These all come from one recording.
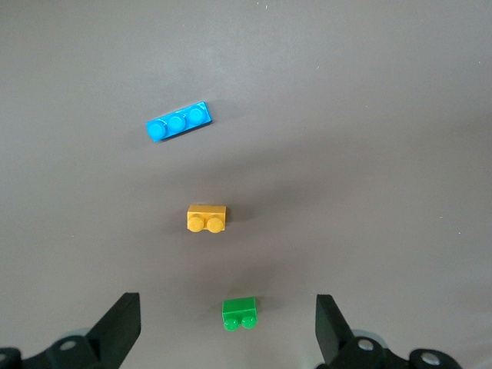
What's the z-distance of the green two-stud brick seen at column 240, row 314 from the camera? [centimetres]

Roughly 53.9 cm

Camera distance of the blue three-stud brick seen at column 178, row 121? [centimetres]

Roughly 43.7 cm

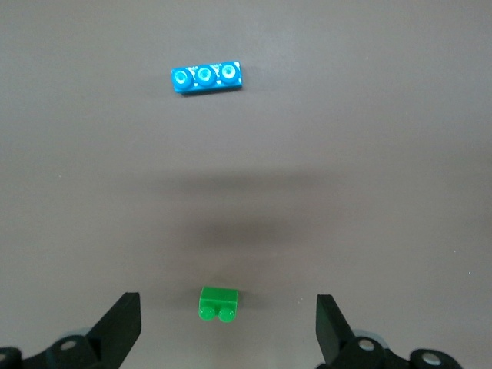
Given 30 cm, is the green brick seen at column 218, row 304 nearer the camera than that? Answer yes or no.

No

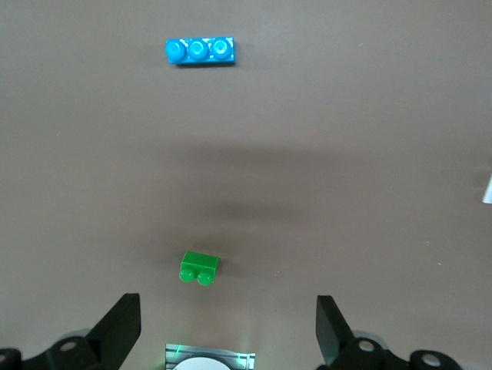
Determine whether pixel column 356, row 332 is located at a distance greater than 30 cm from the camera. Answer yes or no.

Yes

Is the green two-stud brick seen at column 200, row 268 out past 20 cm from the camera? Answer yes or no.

Yes

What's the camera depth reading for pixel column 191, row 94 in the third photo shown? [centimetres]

Roughly 46.9 cm

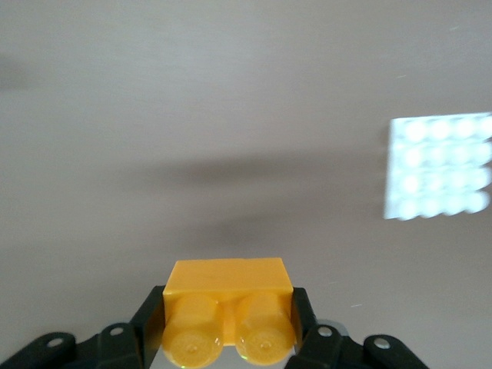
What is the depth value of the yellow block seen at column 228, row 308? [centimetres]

Roughly 13.8 cm

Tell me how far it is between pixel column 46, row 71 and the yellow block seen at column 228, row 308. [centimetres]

Roughly 30.1 cm

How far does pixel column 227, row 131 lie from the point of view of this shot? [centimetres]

Roughly 33.4 cm

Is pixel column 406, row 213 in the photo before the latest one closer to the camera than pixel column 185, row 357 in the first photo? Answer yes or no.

Yes

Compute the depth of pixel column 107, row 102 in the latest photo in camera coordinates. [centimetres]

Roughly 30.9 cm

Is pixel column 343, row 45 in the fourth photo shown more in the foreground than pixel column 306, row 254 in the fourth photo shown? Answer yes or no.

Yes

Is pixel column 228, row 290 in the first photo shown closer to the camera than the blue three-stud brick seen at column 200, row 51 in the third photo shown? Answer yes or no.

No

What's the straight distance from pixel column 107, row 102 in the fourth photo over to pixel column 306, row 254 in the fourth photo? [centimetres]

Roughly 29.4 cm

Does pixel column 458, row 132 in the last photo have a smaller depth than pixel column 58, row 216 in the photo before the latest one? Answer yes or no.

Yes

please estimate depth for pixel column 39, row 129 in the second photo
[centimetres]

Roughly 45.8 cm

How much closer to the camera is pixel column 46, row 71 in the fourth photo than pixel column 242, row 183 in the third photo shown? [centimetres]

22.1 cm

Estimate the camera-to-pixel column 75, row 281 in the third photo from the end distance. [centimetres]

Roughly 52.3 cm

